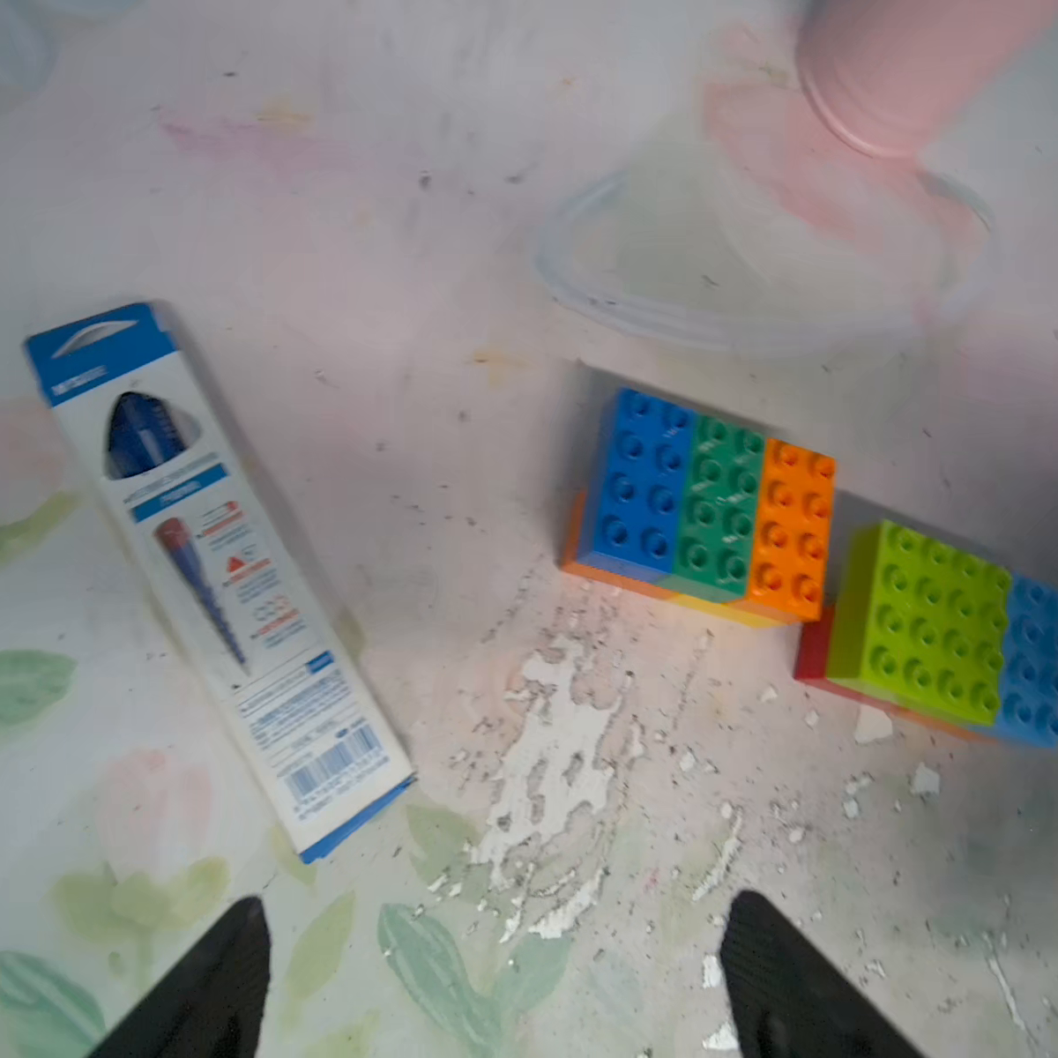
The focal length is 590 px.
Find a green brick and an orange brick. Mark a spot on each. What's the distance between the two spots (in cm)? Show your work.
Green brick: at (919, 611), depth ≈ 24.4 cm
Orange brick: at (795, 501), depth ≈ 24.3 cm
Gap across the image ≈ 6.6 cm
Depth gap = 24.4 - 24.3 = 0.1 cm
Straight-line distance = √(gap across the image² + depth gap²) = √(6.6² + 0.1²) = 6.6 cm
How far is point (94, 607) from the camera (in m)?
0.219
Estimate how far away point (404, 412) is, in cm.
25.5
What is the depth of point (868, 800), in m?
0.271
